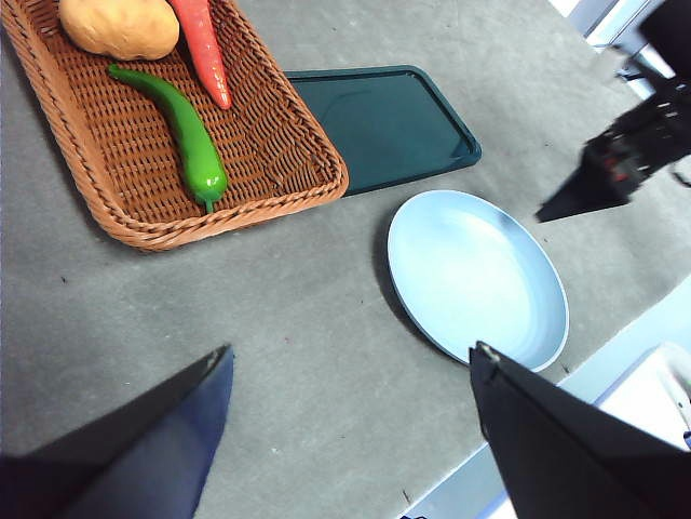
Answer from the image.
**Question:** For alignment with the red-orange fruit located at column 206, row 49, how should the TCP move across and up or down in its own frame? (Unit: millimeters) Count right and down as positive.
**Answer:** [-131, -94]

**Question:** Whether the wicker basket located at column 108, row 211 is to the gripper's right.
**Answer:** no

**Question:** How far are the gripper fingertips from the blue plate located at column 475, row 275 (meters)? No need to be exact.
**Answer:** 0.38

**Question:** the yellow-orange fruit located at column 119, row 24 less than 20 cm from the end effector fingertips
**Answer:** no

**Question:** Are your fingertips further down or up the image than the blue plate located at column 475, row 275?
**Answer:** down

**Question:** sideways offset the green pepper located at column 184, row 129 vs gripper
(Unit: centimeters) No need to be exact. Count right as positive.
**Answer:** -14

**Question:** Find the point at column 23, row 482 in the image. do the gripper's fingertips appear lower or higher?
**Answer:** higher

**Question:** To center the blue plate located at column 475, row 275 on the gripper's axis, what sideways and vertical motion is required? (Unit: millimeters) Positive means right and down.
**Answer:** [123, 116]

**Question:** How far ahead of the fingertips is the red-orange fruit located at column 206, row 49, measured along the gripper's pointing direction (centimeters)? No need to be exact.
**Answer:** 36

